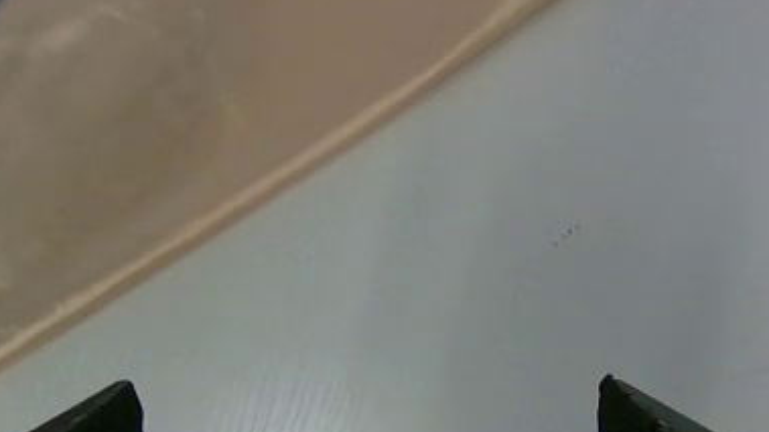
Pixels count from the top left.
the cloth at (187,49) distance along gripper axis ... 30.3 cm
required lateral move for the cloth at (187,49) ... left
